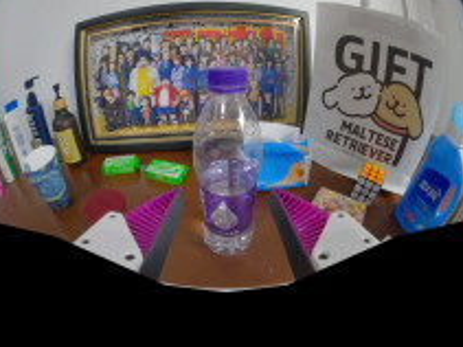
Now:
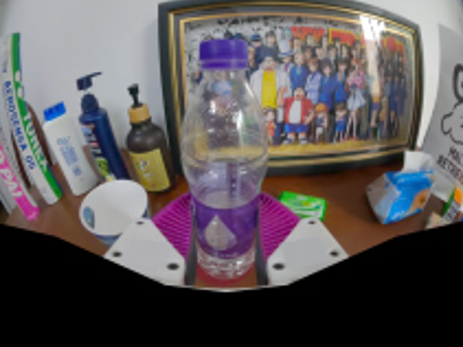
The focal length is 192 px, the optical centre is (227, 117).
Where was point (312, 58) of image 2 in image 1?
[177, 54]
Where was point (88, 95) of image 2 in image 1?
[31, 93]
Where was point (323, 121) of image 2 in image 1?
[188, 104]
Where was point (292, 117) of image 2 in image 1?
[162, 102]
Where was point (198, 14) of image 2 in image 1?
[100, 29]
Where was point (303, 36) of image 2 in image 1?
[172, 38]
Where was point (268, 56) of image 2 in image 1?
[143, 56]
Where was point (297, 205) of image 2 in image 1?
[160, 169]
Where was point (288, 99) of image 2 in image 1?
[158, 88]
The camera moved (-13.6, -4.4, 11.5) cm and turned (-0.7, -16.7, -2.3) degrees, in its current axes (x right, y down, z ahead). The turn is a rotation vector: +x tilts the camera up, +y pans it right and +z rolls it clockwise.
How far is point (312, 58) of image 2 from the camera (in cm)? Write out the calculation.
Match in image 1: (177, 54)
Lens distortion: too large to triangulate
Depth ≈ 30.7 cm
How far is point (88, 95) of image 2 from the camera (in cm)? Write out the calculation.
Match in image 1: (31, 93)
Lens distortion: too large to triangulate
Depth ≈ 27.2 cm
